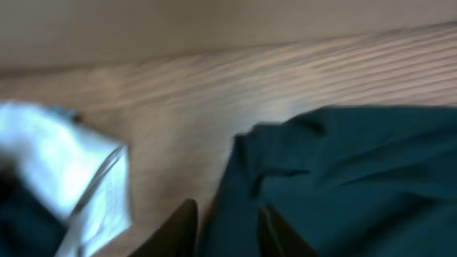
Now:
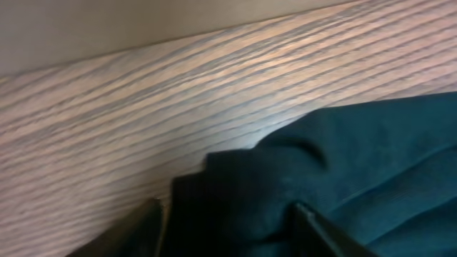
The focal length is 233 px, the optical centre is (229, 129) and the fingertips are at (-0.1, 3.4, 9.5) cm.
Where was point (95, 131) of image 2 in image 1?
[190, 101]
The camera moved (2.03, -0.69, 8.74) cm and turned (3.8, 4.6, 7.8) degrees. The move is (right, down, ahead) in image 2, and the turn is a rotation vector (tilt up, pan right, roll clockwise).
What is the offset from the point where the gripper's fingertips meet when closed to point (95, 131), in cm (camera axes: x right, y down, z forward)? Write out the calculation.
Match in image 1: (190, 101)
Lens distortion: small
With the camera's turn undone = (190, 101) rotated by (-3.8, -4.6, -7.8) degrees = (168, 123)
Disparity in x = 168 - 95 = 73 px
Pixels from centre = 168 - 229 = -61 px
Depth = (focal length * move right - pixels from centre * move ahead) / disparity = (233 * 2.03 - (-61) * 8.74) / 73 = (472.99 - (-533.14)) / 73 = 1006.13 / 73 = 13.8 cm
Right of the camera = (x - centre x) * depth / focal length = (95 - 229) * 13.8 / 233 = -7.9 cm
Down from the camera = (y - centre y) * depth / focal length = (131 - 129) * 13.8 / 233 = 0.1 cm
From the fingertips = (right, down, depth) - fingertips = (-7.9, 0.1, 13.8) - (-0.1, 3.4, 9.5) = (-7.8, -3.3, 4.3) cm
If I closed now, would that point be between the fingertips? no
